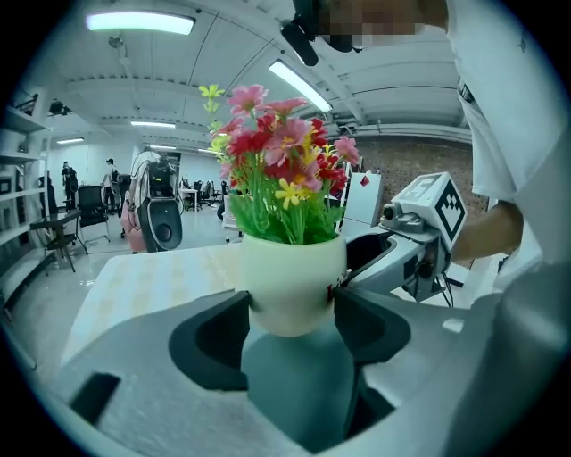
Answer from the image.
[request] is the cream pot near (290, 278) closer than 0.05 meters to the camera
(Y/N)
[reply] N
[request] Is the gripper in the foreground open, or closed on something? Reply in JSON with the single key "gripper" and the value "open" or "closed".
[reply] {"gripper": "closed"}
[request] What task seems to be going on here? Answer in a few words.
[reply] Moving a potted flower arrangement
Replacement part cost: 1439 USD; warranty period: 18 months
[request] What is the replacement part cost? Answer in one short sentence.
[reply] The replacement part cost is 1439 USD.
[request] Distance, the cream pot near (290, 278) to the surface at (390, 194), in meters? Round it. Number only.
[reply] 2.9
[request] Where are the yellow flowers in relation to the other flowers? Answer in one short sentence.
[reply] The yellow flowers are next to the pink and red ones.
[request] Estimate depth: the surface at (384, 144). Measure in meters. Round it. Number only.
[reply] 2.0
